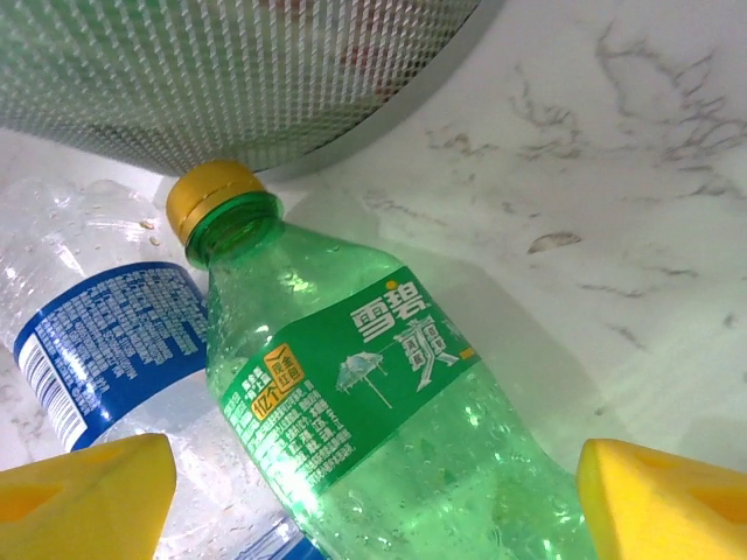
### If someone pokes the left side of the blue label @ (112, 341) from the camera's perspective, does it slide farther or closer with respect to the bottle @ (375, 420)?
Closer.

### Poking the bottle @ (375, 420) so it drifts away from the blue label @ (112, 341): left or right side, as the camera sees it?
Left.

